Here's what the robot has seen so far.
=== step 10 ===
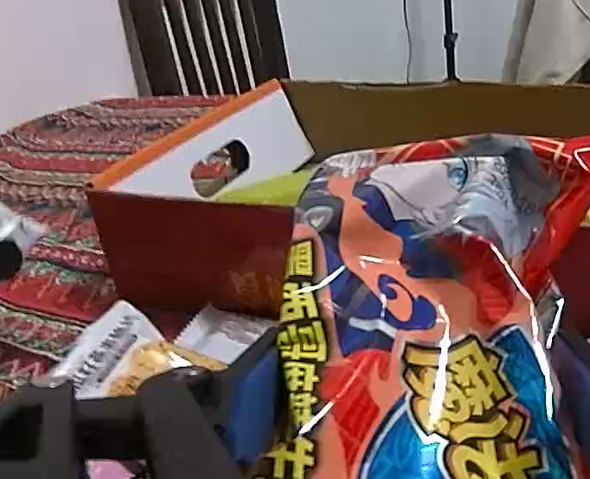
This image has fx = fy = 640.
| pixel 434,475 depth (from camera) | 10.6 cm |
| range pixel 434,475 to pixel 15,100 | 81.9 cm |
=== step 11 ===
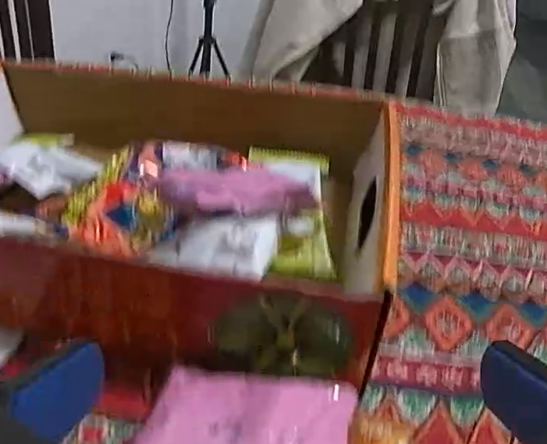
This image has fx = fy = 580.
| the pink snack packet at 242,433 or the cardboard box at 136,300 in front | the pink snack packet |
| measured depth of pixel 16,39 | 106.8 cm |
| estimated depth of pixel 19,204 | 33.6 cm |
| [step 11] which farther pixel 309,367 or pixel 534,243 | pixel 534,243 |
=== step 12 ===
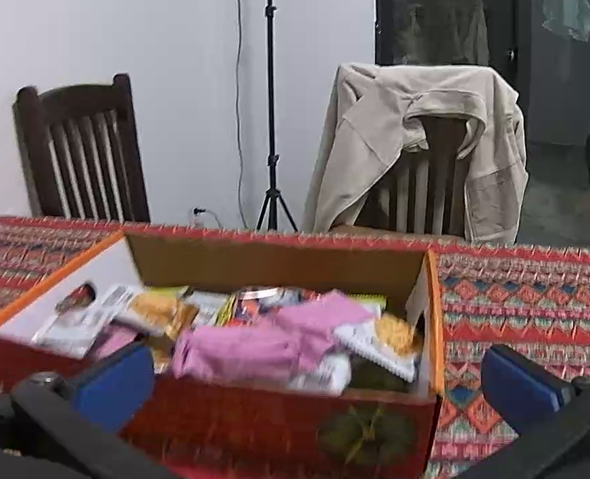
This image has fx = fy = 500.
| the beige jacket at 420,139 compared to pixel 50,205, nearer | pixel 50,205 |
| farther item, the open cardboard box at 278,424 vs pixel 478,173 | pixel 478,173 |
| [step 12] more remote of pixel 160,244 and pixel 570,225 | pixel 570,225 |
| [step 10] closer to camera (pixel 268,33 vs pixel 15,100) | pixel 15,100 |
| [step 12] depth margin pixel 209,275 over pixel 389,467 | 24.2 cm |
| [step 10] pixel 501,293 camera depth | 13.0 cm |
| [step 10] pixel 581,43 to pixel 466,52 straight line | 70.1 cm |
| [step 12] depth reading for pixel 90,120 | 108.6 cm |
